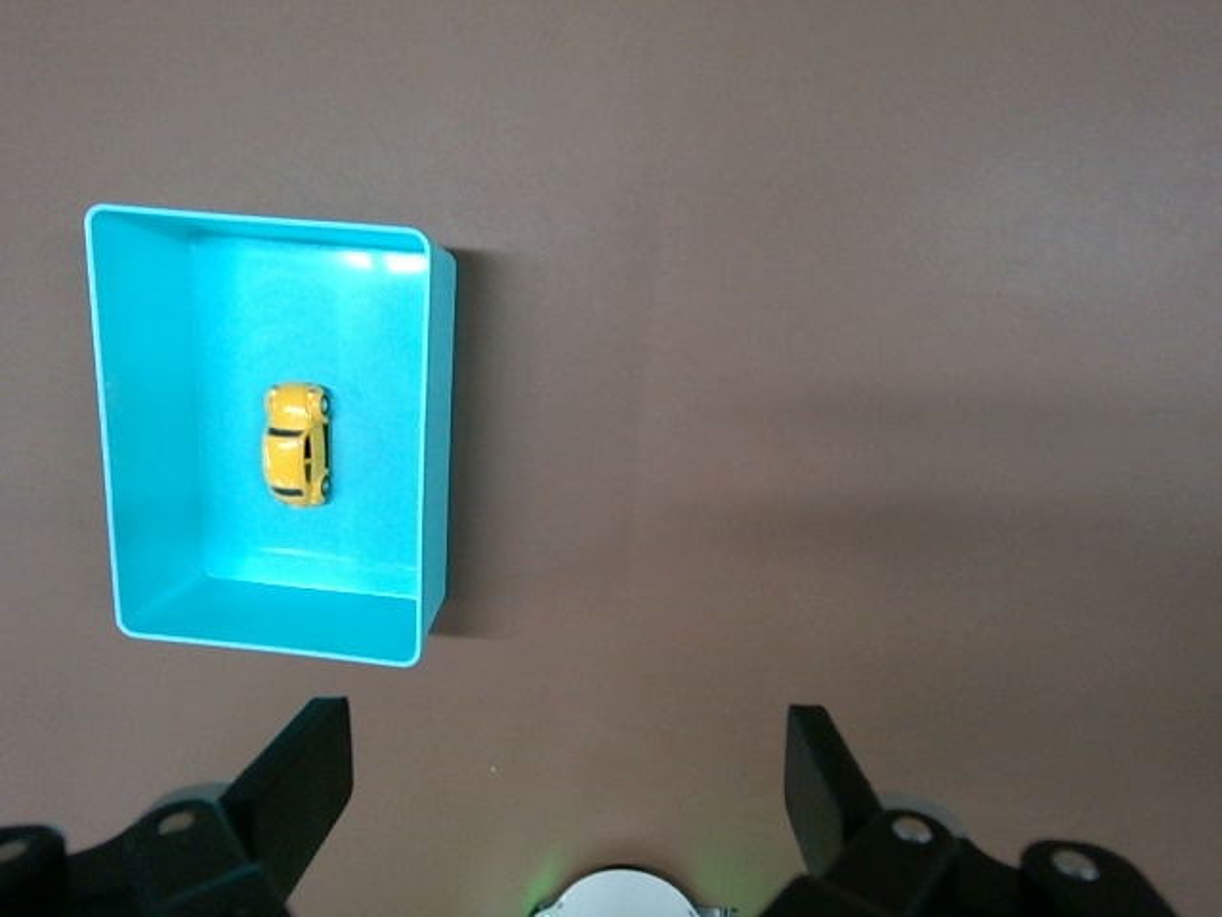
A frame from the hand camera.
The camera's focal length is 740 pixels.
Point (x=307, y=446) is 0.025 m above the table.
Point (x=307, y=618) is 0.044 m above the table.
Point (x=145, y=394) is 0.053 m above the table.
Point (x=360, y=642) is 0.074 m above the table.
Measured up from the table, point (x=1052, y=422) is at 0.000 m.
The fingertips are 0.458 m off the table.
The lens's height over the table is 0.603 m.
